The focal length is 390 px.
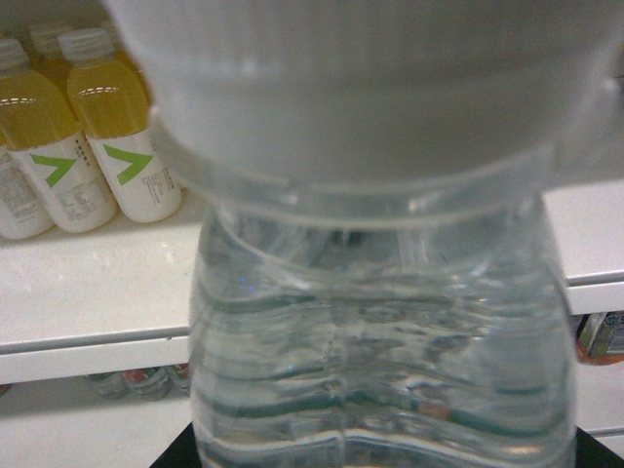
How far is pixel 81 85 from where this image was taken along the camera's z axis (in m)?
0.346

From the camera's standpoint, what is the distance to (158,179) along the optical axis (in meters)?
0.398

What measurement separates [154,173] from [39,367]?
197 millimetres

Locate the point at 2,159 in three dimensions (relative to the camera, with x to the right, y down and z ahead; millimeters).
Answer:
(-306, -81, 375)

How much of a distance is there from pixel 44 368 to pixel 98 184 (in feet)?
0.608

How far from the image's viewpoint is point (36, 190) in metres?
0.387

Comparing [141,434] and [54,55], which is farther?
[141,434]

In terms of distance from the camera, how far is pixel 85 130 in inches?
14.34

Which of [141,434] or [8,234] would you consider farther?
[141,434]

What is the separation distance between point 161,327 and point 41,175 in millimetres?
203

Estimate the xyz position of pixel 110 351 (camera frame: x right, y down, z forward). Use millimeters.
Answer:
(-166, 86, 309)

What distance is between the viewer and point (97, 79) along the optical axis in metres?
0.347

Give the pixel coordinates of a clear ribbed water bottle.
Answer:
[380,341]

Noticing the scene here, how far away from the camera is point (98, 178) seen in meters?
0.402

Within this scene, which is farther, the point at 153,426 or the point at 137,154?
the point at 153,426

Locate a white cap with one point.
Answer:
(370, 88)

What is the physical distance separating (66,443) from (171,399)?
0.488 feet

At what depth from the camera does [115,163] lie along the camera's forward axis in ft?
1.223

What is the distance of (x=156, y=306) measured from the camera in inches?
12.86
